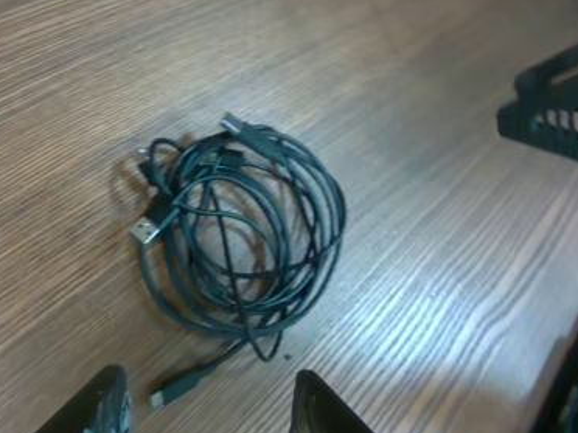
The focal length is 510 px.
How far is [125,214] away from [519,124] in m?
0.207

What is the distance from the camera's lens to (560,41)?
69.5 centimetres

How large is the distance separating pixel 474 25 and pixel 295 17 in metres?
0.259

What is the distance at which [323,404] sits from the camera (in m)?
0.078

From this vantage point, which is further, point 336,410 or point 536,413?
point 536,413

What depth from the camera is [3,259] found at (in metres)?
0.238

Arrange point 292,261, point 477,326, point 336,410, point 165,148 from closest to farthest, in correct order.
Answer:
point 336,410, point 165,148, point 292,261, point 477,326

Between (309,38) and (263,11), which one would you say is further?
(309,38)

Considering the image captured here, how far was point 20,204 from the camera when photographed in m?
0.248

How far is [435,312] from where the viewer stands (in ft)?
1.450

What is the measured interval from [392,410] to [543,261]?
273 millimetres

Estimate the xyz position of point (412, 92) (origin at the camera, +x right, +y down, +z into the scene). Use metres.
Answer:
(0.110, -0.114, 0.479)

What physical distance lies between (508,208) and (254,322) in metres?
0.335

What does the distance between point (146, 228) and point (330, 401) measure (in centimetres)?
22.7

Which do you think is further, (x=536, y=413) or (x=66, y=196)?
(x=536, y=413)

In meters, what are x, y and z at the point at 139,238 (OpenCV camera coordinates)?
(-0.088, 0.013, 0.285)

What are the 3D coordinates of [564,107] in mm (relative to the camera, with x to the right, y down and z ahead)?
(117, -47, 233)

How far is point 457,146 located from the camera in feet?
1.662

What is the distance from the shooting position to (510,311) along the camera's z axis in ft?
1.676

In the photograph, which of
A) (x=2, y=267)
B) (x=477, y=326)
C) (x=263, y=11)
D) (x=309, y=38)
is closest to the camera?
(x=2, y=267)

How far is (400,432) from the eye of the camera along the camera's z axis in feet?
1.283

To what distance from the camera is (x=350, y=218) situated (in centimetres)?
39.9

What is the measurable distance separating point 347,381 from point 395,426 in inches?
2.30
